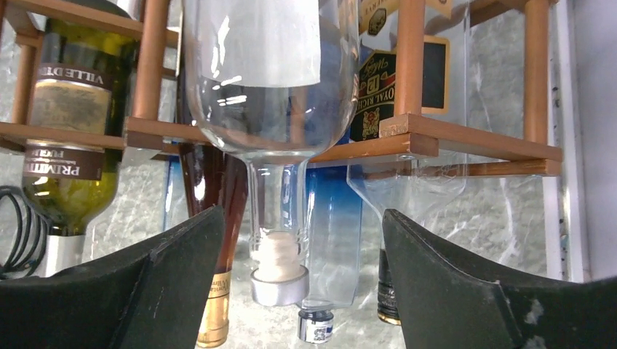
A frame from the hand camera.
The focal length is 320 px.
Query: From the wrist camera's view, which side of the dark bottle @ (212, 170) faces toward the gripper: right or left?
[1] left
[2] right
Result: 2
Query: Which thirds line could the dark bottle @ (212, 170) reach without crossing the centre of the frame: left or right?
[1] left
[2] right
Result: 1
